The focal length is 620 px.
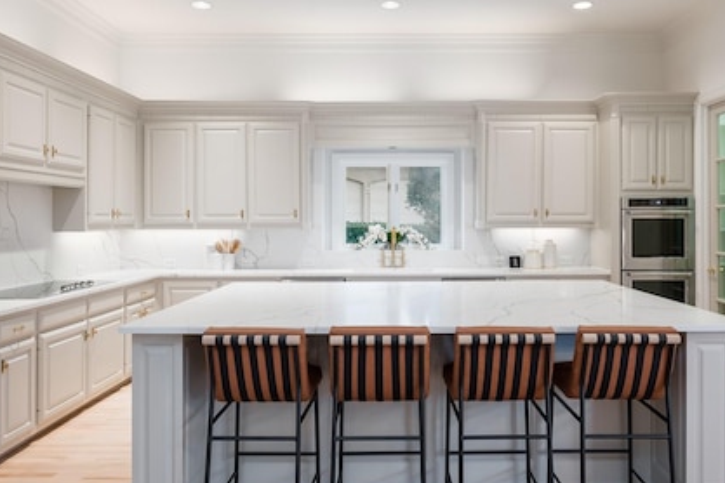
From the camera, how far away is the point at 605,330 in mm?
2519

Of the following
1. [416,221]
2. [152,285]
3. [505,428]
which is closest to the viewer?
[505,428]

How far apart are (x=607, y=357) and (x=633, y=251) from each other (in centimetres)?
331

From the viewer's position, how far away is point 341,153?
6.23 m

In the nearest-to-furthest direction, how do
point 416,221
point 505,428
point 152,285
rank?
point 505,428, point 152,285, point 416,221

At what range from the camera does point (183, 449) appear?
2616mm

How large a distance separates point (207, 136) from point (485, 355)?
4.01 meters

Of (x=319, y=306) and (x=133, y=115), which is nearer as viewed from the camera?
(x=319, y=306)

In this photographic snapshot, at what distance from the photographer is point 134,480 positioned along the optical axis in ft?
8.58

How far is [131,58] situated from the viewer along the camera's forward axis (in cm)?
597

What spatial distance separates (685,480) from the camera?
2.76 meters

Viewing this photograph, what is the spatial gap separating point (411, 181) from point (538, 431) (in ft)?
11.8

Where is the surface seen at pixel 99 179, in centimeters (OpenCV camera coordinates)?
(-214, -50, 488)

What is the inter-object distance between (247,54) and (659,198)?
13.2 feet

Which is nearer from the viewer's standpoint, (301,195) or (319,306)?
(319,306)

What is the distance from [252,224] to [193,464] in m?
3.20

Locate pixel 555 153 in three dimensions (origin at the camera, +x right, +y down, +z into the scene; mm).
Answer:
(1788, -820, 5832)

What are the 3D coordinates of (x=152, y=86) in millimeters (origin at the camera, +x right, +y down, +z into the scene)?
(-2097, -1548, 5989)

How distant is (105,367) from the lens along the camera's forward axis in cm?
448

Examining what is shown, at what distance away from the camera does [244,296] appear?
3.48 m

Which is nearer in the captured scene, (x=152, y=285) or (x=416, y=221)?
(x=152, y=285)

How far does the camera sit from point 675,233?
553 centimetres

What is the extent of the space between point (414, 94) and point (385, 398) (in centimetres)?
419
